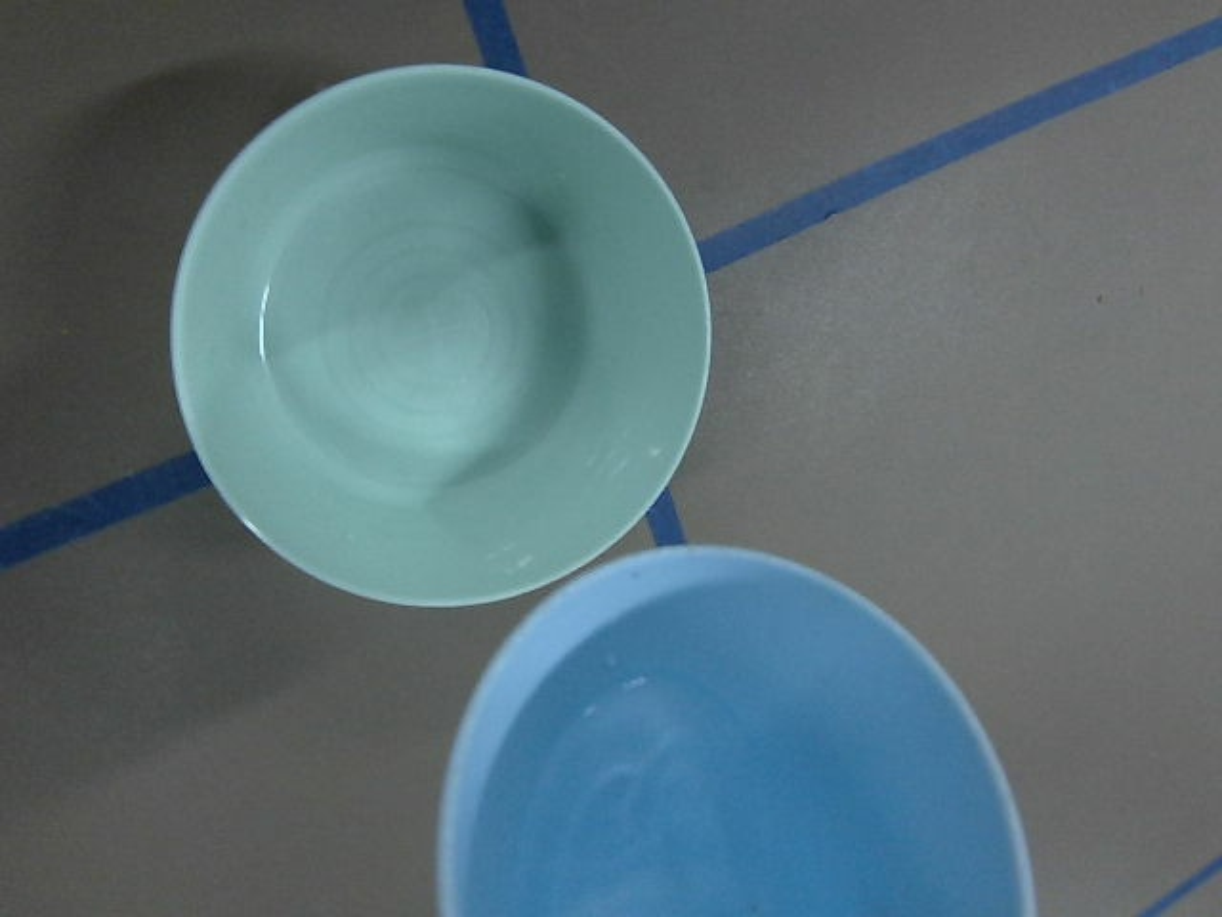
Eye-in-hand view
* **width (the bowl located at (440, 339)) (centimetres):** 12
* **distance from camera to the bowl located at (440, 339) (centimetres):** 22
